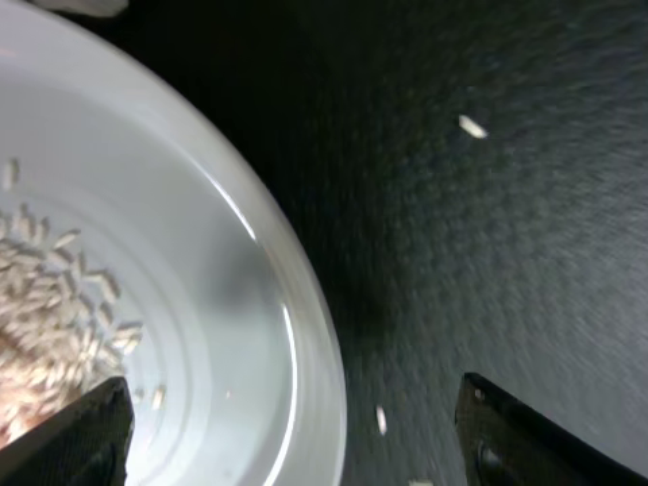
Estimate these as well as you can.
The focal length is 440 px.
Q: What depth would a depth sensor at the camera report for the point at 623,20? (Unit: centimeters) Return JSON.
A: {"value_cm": 9.2}
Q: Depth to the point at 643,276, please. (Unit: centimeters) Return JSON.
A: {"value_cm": 10.6}
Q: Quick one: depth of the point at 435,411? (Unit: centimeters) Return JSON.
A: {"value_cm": 11.7}
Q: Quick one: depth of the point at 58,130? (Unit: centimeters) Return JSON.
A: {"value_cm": 9.4}
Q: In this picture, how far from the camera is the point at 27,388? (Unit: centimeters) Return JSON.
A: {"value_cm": 10.2}
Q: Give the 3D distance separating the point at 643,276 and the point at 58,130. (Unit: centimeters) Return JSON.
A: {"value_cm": 13.8}
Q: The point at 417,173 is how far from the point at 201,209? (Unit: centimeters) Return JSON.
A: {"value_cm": 5.0}
